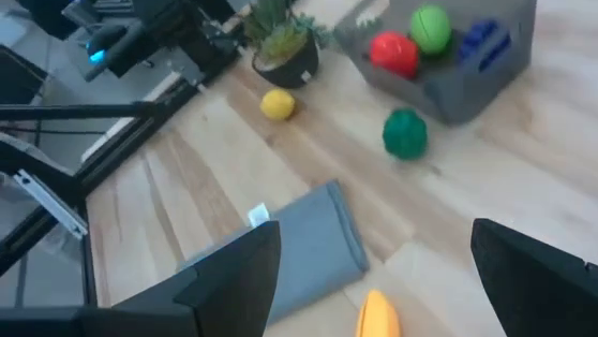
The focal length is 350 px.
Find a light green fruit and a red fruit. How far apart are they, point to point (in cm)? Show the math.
Light green fruit: at (430, 24), depth ≈ 40.1 cm
Red fruit: at (393, 54), depth ≈ 39.8 cm
Difference across the image ≈ 5.5 cm
Depth difference = 40.1 − 39.8 = 0.3 cm
Total distance = √(difference across the image² + depth difference²) = √(5.5² + 0.3²) = 5.5 cm
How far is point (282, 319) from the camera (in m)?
0.34
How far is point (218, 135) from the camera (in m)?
0.57
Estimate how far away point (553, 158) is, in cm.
30.1
